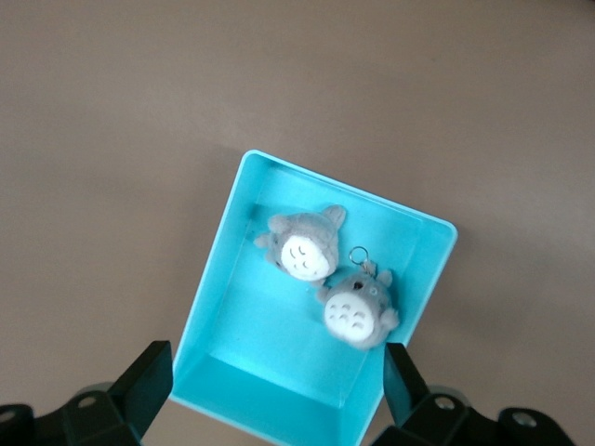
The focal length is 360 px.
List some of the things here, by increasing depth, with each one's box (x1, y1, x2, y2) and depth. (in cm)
1. gray plush keychain: [317, 247, 399, 350], 41.2 cm
2. gray plush keychain: [255, 205, 346, 286], 42.2 cm
3. blue plastic bin: [171, 151, 456, 446], 53.1 cm

